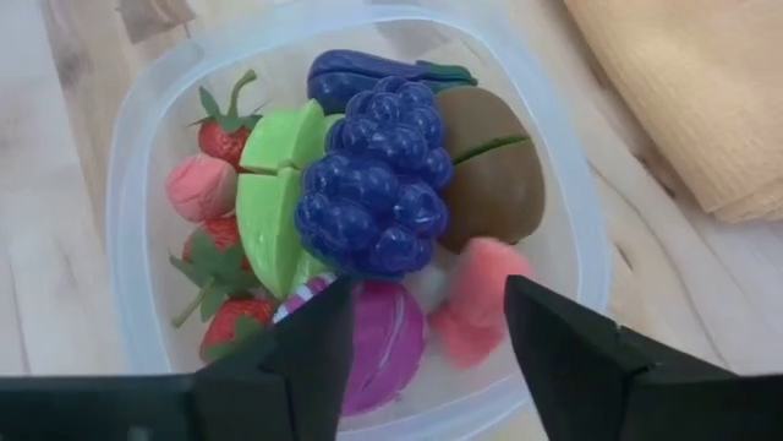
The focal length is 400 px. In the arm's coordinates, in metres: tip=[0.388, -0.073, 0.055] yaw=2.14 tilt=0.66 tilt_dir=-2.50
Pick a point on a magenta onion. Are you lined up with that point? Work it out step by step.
Magenta onion: at (381, 343)
Going straight down, the gripper lands at: (428, 306)
Gap right in the picture ≈ -0.016 m
Gap up in the picture ≈ -0.014 m
Picture right, in the arm's axes = (cos(yaw), sin(yaw)) = (cos(2.14), sin(2.14)) = (-0.539, 0.842)
Picture up, in the arm's axes = (-sin(yaw), cos(yaw)) = (-0.842, -0.539)
Move = gap right × picture right + gap up × picture up = -0.016 × (-0.539, 0.842) + (-0.014) × (-0.842, -0.539) = (0.020, -0.006) m
Target = tip + move = (0.388, -0.073) + (0.020, -0.006) = (0.408, -0.079) m
Length of the move = √(0.020² + (-0.006)²) = 0.021 m
Lined up (within 0.02 m)? 0.021 ≥ 0.02, so no
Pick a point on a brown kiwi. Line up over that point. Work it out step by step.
Brown kiwi: at (497, 172)
Going straight down, the gripper lands at: (428, 306)
Gap right in the picture ≈ 0.023 m
Gap up in the picture ≈ 0.042 m
Picture right, in the arm's axes = (cos(yaw), sin(yaw)) = (cos(2.14), sin(2.14)) = (-0.539, 0.842)
Picture up, in the arm's axes = (-sin(yaw), cos(yaw)) = (-0.842, -0.539)
Move = gap right × picture right + gap up × picture up = 0.023 × (-0.539, 0.842) + 0.042 × (-0.842, -0.539) = (-0.048, -0.003) m
Target = tip + move = (0.388, -0.073) + (-0.048, -0.003) = (0.340, -0.076) m
Length of the move = √((-0.048)² + (-0.003)²) = 0.048 m
Lined up before the move (within 0.02 m)? 0.048 ≥ 0.02, so no
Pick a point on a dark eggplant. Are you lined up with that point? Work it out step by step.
Dark eggplant: at (366, 74)
Going straight down, the gripper lands at: (428, 306)
Gap right in the picture ≈ -0.025 m
Gap up in the picture ≈ 0.095 m
Picture right, in the arm's axes = (cos(yaw), sin(yaw)) = (cos(2.14), sin(2.14)) = (-0.539, 0.842)
Picture up, in the arm's axes = (-sin(yaw), cos(yaw)) = (-0.842, -0.539)
Move = gap right × picture right + gap up × picture up = -0.025 × (-0.539, 0.842) + 0.095 × (-0.842, -0.539) = (-0.067, -0.072) m
Target = tip + move = (0.388, -0.073) + (-0.067, -0.072) = (0.321, -0.145) m
Length of the move = √((-0.067)² + (-0.072)²) = 0.098 m
Lined up (within 0.02 m)? 0.098 ≥ 0.02, so no
